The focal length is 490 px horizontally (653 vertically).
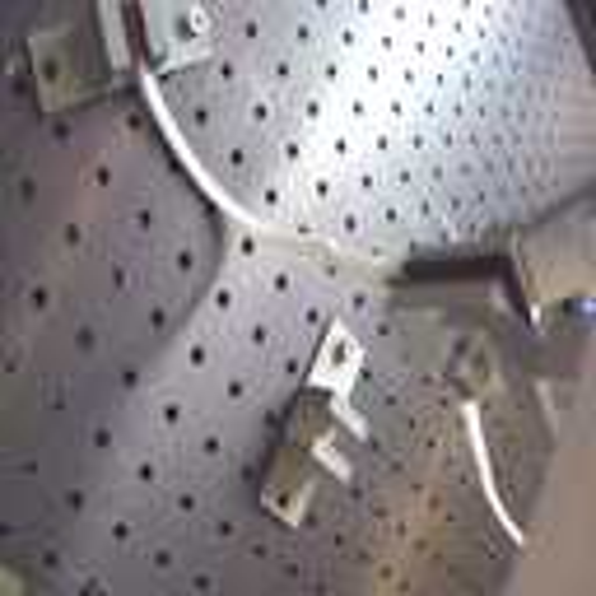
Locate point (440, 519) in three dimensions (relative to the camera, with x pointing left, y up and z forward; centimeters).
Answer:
(-10.0, -11.9, 33.3)

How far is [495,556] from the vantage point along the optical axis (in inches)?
15.04

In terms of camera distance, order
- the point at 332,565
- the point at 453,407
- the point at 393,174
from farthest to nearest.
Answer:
the point at 453,407, the point at 393,174, the point at 332,565

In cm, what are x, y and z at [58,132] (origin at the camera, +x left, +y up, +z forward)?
(11.7, 6.1, 21.0)

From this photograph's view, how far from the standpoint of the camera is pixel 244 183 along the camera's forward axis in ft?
0.797

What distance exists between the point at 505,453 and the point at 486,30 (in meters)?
0.272

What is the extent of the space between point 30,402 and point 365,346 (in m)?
0.186

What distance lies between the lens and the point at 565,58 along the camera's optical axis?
1.544 ft

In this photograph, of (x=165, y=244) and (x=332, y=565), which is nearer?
(x=165, y=244)

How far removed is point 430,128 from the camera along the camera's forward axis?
326 mm

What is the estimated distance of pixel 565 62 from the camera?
47.1 cm

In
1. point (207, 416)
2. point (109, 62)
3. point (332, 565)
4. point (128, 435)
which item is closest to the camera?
point (109, 62)

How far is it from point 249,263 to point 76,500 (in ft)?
0.396

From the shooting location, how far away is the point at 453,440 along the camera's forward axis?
0.341 m

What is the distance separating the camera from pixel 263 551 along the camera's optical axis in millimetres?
254

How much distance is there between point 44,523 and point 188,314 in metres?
0.099

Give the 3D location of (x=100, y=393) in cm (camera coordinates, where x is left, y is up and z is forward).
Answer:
(8.9, -3.0, 20.1)

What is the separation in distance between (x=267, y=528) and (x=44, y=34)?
213 millimetres

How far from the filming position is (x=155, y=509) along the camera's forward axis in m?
0.215

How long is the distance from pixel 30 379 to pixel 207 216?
0.329 ft

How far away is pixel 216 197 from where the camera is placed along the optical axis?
227mm

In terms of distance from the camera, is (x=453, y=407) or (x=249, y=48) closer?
(x=249, y=48)

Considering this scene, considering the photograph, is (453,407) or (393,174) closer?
(393,174)
